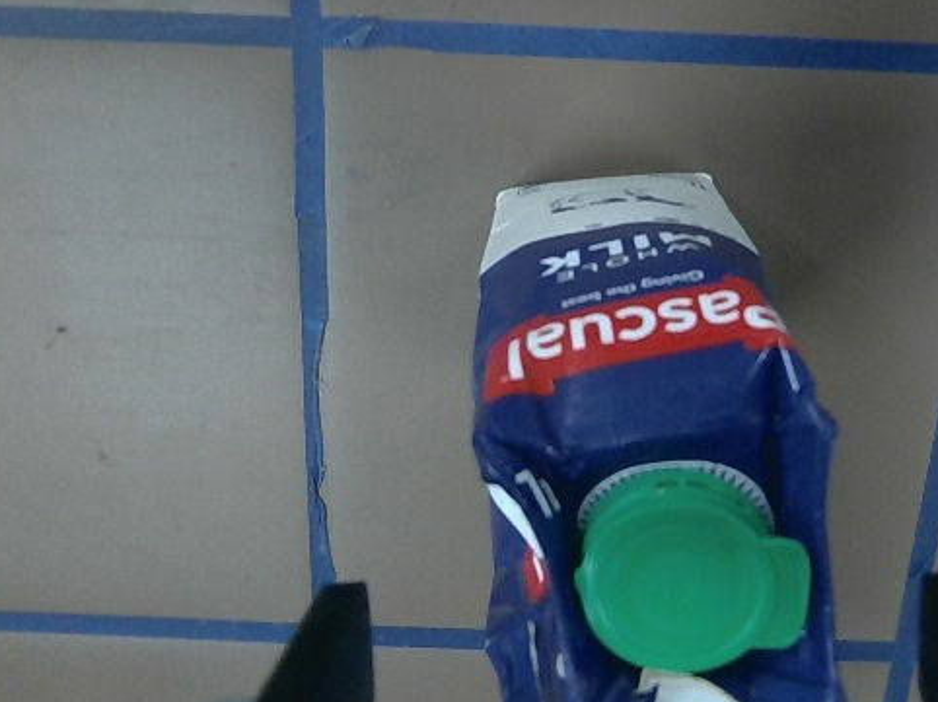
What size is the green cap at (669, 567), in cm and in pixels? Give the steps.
Actual size ≈ 3.5 cm
Edges: (583, 555), (809, 587)
Size in pixels = sqrt((809 - 583)^2 + (587 - 555)^2) = 228 px
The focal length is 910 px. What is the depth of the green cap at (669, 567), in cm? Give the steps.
Depth = focal length * actual size / size in pixels = 910 * 3.5 / 228 = 14.0 cm
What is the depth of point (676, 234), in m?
0.190
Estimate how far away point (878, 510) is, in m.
0.355
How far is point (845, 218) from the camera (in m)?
0.319
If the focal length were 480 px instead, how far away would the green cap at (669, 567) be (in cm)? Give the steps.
Depth = focal length * actual size / size in pixels = 480 * 3.5 / 228 = 7.4 cm
